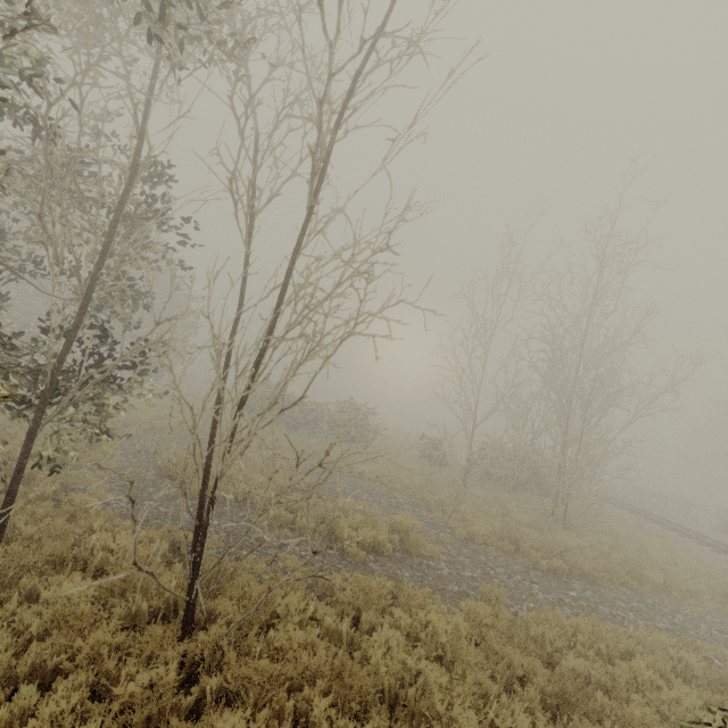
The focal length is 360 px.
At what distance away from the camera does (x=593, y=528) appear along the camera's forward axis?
1705 centimetres

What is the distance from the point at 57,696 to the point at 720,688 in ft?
32.7

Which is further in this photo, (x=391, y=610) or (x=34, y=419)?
(x=391, y=610)

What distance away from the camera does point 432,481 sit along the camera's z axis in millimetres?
20141

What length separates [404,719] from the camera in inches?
185

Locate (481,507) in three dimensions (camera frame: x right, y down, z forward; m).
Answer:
(5.33, 6.52, 16.48)

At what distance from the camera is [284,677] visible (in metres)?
4.48

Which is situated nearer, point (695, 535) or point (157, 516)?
point (157, 516)

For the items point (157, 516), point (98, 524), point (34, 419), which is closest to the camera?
point (34, 419)

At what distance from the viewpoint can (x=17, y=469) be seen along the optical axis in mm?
5840

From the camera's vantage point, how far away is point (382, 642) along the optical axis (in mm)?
5301

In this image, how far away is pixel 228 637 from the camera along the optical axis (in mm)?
4910

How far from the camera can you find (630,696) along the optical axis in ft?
19.4

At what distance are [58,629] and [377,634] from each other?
14.0 feet

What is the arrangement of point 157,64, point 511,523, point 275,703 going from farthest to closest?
point 511,523 > point 157,64 > point 275,703

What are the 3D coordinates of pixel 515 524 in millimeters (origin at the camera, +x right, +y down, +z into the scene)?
(6186, 6557, 14828)

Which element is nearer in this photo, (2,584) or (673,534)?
(2,584)

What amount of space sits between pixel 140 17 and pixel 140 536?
27.3 ft

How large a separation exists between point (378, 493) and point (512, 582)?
7.11 metres

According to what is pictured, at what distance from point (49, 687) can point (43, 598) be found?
1115 millimetres
